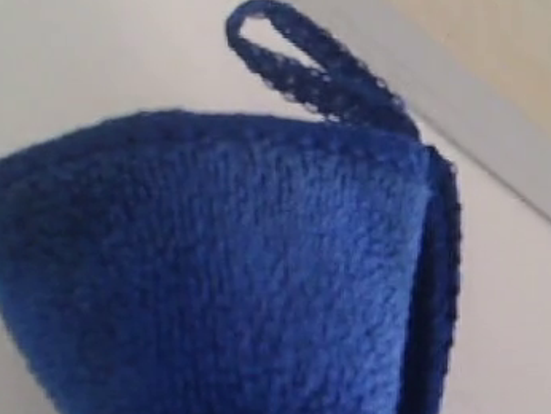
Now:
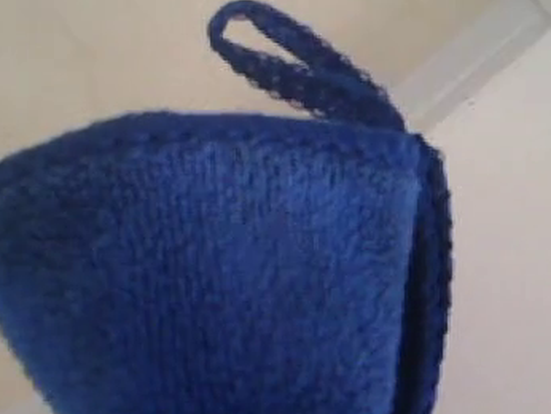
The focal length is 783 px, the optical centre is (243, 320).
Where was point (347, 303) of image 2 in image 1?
moved
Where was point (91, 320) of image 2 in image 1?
moved
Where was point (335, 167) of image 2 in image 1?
moved
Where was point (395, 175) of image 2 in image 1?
moved
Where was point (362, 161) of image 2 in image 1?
moved
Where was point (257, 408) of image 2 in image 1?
moved
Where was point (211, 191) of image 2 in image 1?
moved
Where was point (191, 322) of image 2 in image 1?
moved
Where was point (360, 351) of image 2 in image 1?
moved
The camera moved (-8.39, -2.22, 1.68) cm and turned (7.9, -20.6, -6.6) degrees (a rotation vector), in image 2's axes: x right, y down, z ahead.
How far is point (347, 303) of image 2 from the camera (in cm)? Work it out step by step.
Same point in image 1: it moved, so can't triangulate
Estimated depth ~ 8.7 cm
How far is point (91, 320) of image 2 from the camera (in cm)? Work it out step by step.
Same point in image 1: it moved, so can't triangulate
Estimated depth ~ 8.5 cm
